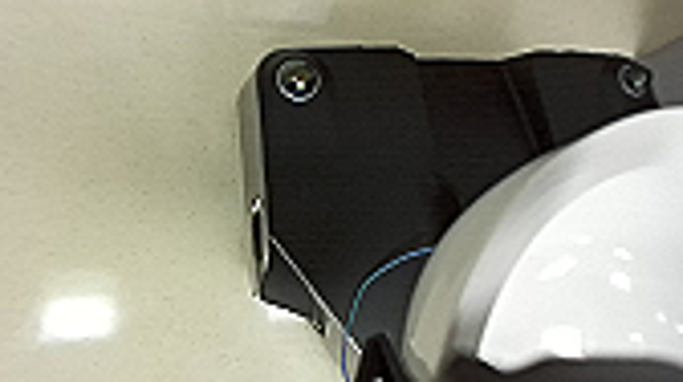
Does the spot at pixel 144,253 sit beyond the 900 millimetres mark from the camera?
No.
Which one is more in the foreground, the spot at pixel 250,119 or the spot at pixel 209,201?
I'd say the spot at pixel 250,119.
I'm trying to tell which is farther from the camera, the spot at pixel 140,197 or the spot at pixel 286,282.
The spot at pixel 140,197 is further away.
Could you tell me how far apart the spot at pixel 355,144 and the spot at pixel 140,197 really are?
465 millimetres or so.
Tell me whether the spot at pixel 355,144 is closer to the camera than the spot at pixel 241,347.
Yes.
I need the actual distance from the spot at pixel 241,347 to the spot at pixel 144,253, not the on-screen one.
Approximately 254 millimetres.
